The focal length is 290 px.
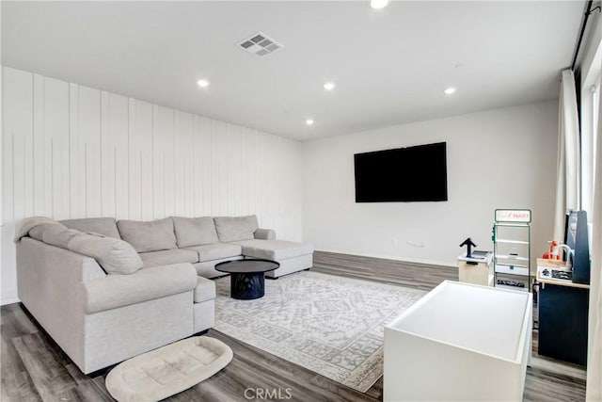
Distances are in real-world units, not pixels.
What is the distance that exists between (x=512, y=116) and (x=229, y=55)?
14.9ft

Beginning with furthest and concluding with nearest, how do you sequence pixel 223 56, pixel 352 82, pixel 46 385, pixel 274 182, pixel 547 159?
pixel 274 182 > pixel 547 159 > pixel 352 82 > pixel 223 56 > pixel 46 385

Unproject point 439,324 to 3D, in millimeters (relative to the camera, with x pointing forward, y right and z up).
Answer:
(1845, 870, -773)

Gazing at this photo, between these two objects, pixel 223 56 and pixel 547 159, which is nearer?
pixel 223 56

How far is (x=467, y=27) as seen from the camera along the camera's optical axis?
2.63 m

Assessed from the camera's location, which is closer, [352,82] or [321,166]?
[352,82]

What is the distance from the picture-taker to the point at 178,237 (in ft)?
15.0

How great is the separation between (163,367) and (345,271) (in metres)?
3.42

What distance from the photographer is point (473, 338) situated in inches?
66.7

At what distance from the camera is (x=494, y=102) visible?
4.59 m

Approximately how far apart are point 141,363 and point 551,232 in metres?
5.60

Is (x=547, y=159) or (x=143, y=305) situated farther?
(x=547, y=159)

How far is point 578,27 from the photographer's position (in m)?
2.63

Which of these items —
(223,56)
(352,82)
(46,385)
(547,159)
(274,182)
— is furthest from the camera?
(274,182)

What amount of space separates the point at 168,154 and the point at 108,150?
35.1 inches

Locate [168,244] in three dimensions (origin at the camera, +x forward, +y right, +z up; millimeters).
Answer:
(4375, -1965, -643)

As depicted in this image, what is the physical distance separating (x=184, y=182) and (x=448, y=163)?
476cm

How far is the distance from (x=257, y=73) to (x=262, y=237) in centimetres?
301

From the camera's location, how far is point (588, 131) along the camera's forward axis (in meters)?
3.39

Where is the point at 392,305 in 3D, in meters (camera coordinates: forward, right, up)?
(3.31, 1.03, -1.17)

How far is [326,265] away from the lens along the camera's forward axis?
5430mm

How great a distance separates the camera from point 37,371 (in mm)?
2021

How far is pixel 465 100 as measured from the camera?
4500 millimetres
